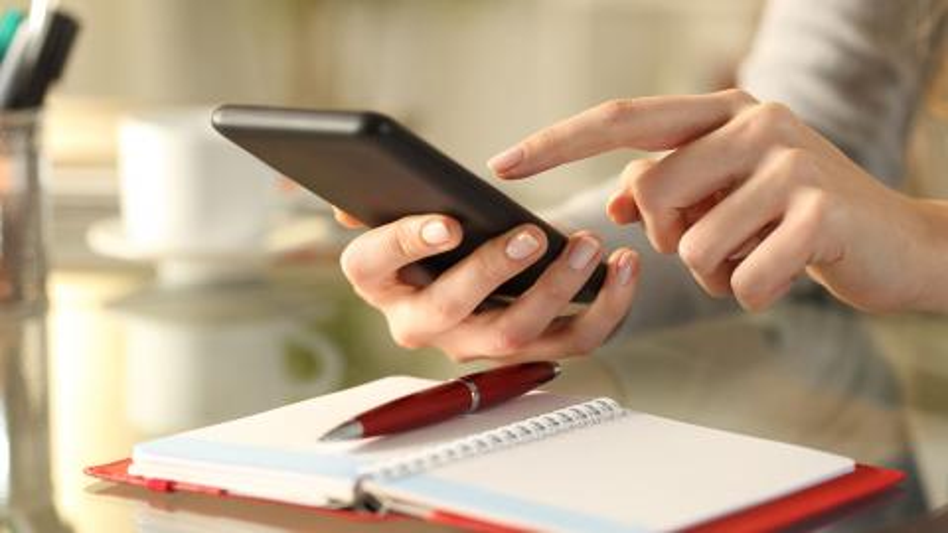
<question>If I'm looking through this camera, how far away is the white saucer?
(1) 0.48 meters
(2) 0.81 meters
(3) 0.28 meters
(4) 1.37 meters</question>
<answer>(4) 1.37 meters</answer>
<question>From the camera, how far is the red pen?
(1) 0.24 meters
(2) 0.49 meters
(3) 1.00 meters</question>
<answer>(3) 1.00 meters</answer>
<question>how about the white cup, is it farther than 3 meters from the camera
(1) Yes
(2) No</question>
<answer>(2) No</answer>
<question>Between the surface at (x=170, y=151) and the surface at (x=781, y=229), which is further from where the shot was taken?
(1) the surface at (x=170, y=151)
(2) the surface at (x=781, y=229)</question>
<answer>(1) the surface at (x=170, y=151)</answer>
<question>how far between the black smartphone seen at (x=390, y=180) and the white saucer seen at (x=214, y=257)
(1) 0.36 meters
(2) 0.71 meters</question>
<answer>(1) 0.36 meters</answer>
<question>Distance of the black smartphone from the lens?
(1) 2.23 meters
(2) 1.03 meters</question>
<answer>(2) 1.03 meters</answer>
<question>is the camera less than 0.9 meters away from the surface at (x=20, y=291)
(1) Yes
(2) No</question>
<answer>(2) No</answer>
